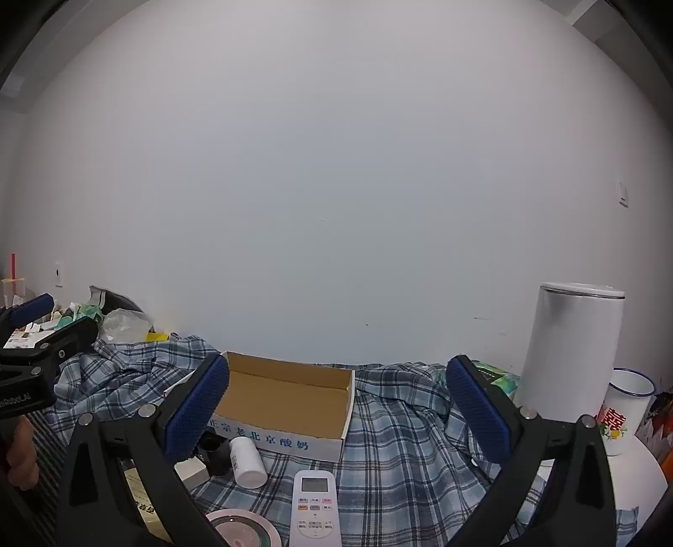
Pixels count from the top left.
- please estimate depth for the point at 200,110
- approx. 18.6 inches
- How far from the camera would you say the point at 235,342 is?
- approx. 21.0 inches
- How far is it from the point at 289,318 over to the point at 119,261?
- approx. 20.5 inches
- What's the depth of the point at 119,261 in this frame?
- approx. 20.9 inches
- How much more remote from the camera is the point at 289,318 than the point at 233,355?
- approx. 3.3 inches
